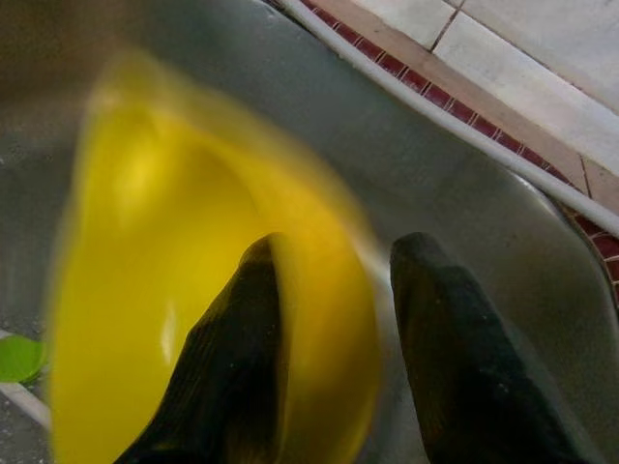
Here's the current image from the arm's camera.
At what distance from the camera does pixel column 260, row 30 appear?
10.7 inches

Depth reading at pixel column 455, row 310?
2.5 inches

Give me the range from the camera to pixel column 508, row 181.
9.8 inches

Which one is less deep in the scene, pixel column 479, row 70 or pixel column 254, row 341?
pixel column 254, row 341

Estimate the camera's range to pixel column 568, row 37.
10.8 inches

